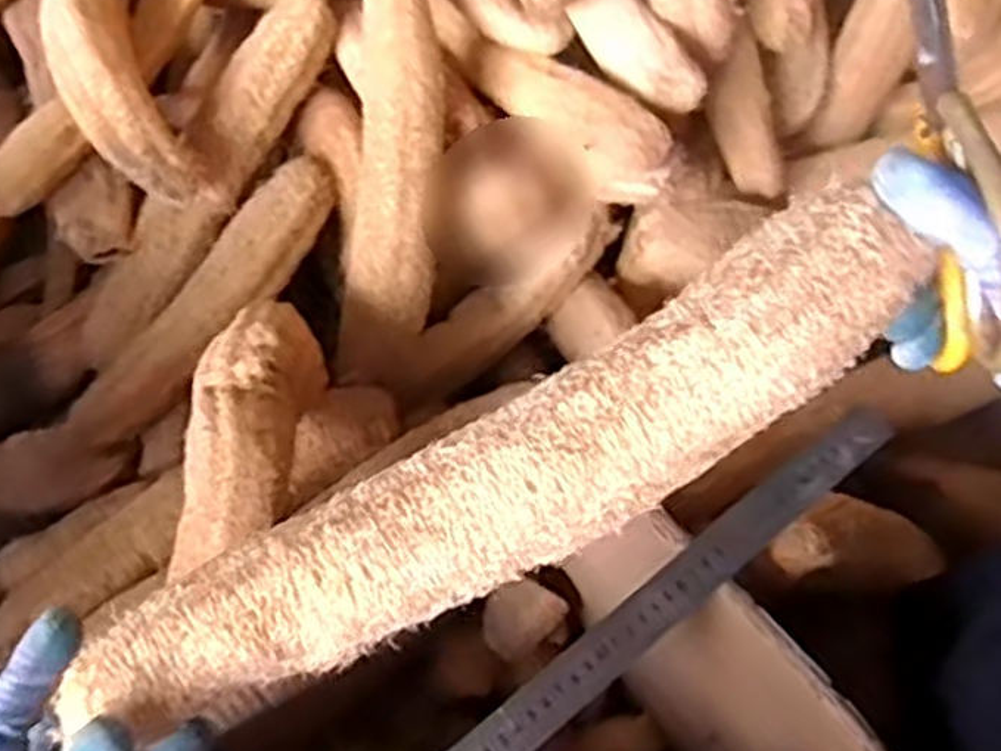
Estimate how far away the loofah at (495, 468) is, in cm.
39.0
